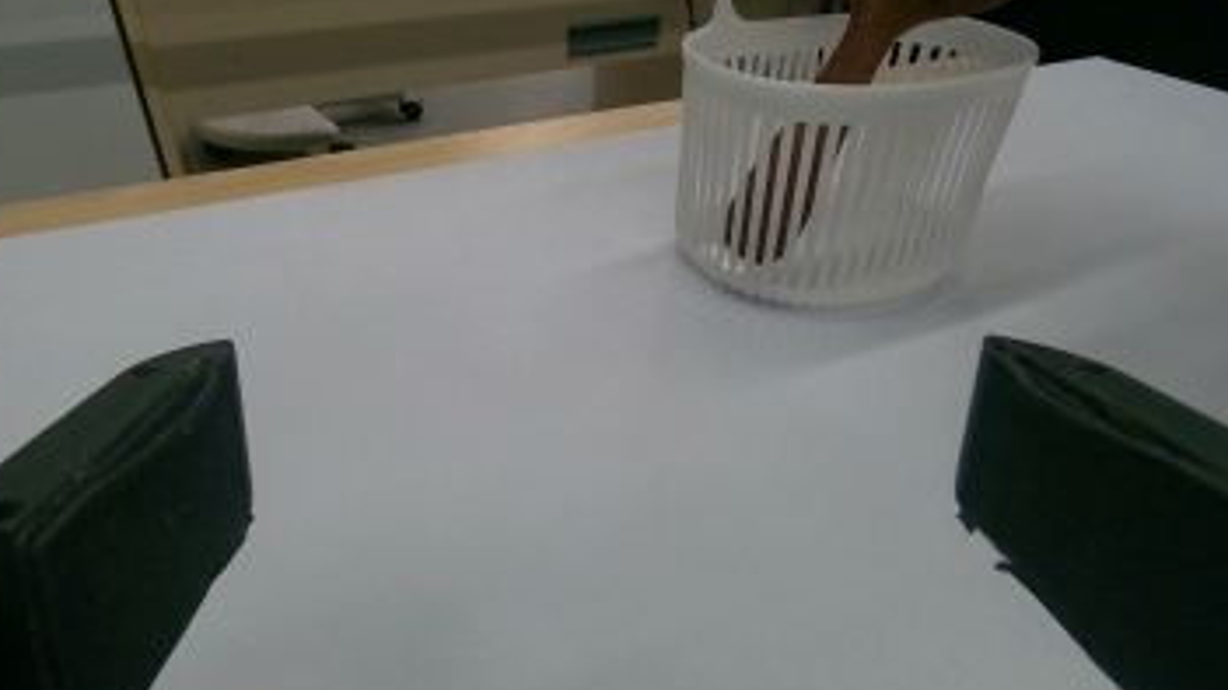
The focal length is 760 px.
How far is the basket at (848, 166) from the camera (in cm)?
29.7
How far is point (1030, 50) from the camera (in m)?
0.29
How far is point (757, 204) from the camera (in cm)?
29.1
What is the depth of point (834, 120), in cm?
26.2
